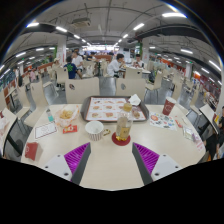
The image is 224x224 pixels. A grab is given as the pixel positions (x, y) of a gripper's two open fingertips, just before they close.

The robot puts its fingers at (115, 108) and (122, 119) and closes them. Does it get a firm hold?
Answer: No

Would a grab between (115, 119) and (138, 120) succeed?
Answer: No

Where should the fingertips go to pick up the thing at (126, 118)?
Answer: [[116, 110], [136, 115]]

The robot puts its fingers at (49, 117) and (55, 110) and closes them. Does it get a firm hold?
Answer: No

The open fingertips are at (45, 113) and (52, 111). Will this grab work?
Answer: Yes

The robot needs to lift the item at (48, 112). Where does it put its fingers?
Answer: [[45, 115], [52, 111]]

